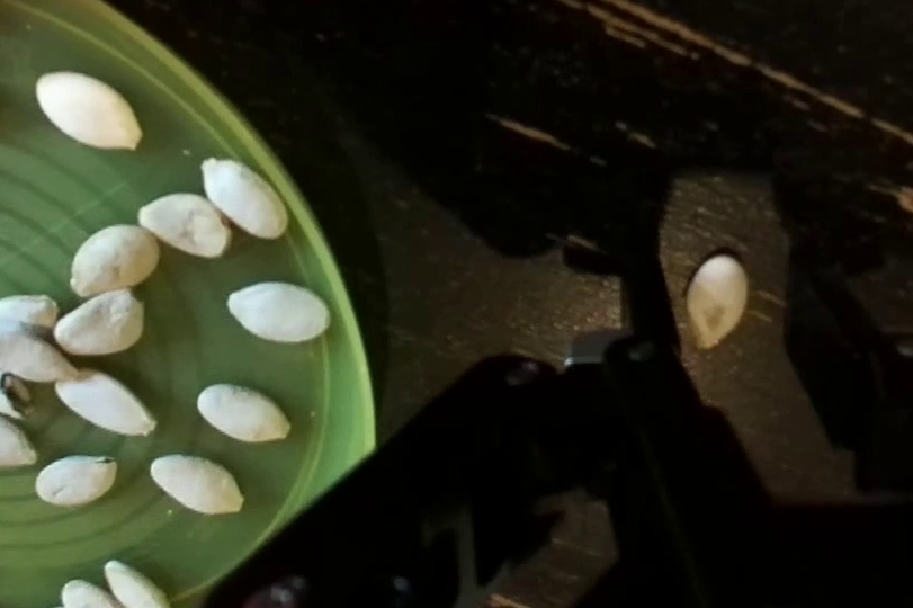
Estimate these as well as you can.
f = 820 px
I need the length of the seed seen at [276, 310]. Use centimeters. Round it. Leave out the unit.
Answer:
2
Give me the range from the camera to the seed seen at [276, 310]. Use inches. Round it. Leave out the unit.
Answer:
7
